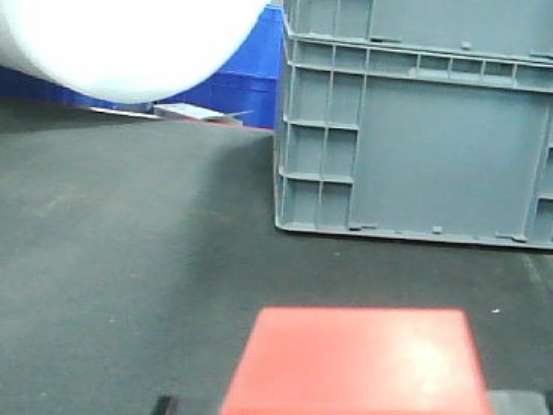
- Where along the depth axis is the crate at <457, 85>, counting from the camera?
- Maybe 0.848 metres.
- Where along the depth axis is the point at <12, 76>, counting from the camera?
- Maybe 1.529 metres.
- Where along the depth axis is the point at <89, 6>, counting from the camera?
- Maybe 1.260 metres.
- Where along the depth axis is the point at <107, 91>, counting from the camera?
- Maybe 1.337 metres.
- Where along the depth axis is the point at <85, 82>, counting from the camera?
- Maybe 1.301 metres.
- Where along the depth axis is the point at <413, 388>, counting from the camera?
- Maybe 0.089 metres.
